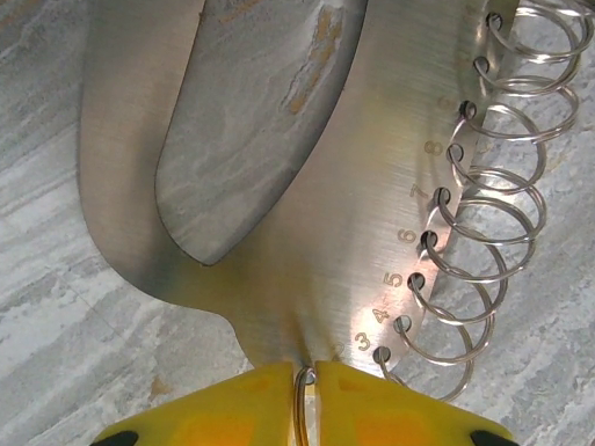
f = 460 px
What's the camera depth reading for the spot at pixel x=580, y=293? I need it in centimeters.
12.0 cm.
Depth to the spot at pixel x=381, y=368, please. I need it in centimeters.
10.9 cm.
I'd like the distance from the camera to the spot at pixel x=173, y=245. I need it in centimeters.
9.4 cm.
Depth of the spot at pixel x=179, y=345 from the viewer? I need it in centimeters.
9.7 cm.
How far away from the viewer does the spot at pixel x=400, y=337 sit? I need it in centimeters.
10.9 cm.
